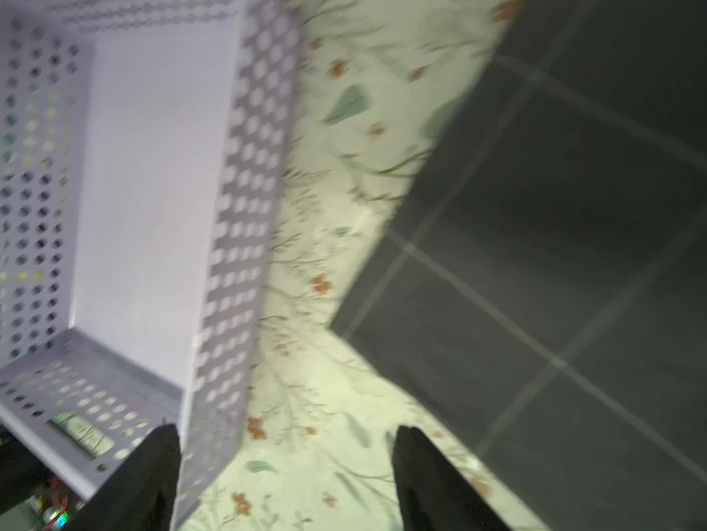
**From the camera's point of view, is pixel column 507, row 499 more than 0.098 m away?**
yes

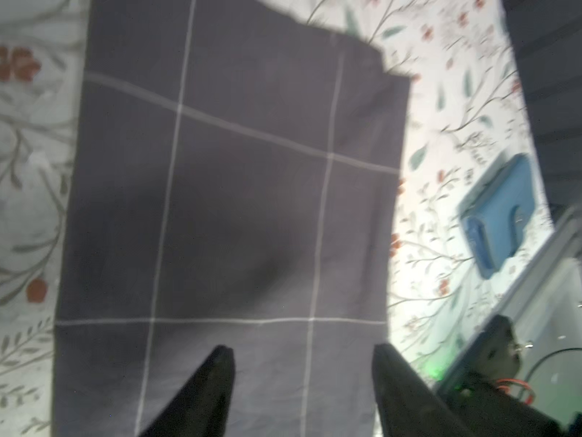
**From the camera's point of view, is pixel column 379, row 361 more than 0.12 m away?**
no

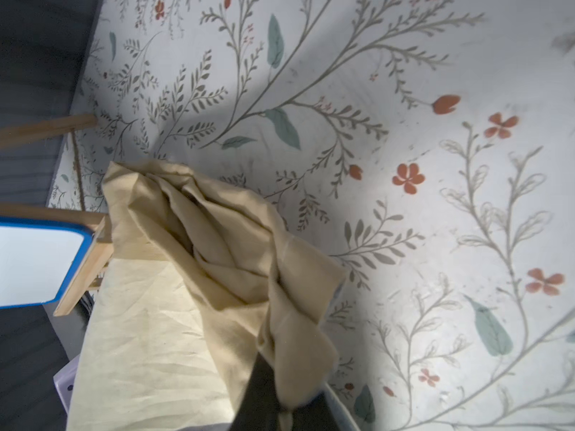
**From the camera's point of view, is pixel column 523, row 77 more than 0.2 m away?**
no

